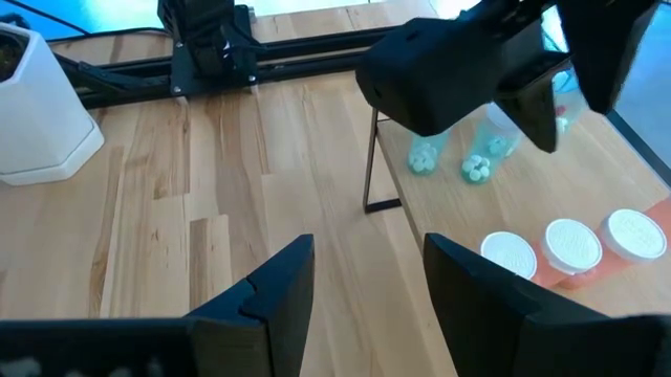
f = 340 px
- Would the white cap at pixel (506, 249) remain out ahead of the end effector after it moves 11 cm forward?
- no
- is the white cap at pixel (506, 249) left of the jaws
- no
